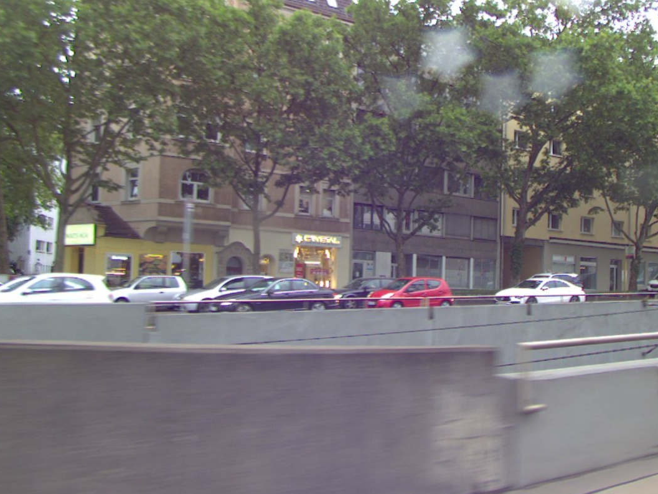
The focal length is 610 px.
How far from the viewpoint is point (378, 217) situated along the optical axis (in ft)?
122

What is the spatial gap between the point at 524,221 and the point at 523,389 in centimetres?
2481

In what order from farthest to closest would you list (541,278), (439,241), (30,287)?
(439,241)
(541,278)
(30,287)

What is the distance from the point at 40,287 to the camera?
1724 cm

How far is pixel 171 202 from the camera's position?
34.2 meters

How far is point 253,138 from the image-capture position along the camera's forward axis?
31.3 m

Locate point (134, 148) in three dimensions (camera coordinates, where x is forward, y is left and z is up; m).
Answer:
(30.56, 9.52, 4.60)

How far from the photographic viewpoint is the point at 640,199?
146 ft

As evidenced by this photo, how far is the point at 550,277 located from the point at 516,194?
1266 cm

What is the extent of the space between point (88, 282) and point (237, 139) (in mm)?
15702

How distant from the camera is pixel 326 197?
4293cm

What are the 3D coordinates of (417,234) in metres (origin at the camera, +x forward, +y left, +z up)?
(42.81, -6.18, 0.83)

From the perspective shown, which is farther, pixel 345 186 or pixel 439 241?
pixel 439 241

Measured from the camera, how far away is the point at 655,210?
49148 millimetres

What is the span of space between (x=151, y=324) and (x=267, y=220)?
2673cm

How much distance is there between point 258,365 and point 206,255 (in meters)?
24.5

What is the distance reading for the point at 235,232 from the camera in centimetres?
3686

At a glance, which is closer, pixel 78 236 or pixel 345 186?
pixel 78 236

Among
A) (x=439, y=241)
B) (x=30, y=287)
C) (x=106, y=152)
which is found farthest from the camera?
(x=439, y=241)

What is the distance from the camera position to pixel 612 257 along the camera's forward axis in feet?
173

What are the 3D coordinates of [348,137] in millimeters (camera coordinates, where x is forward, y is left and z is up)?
(27482, -882, 4687)

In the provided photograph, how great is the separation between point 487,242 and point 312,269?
14496 mm
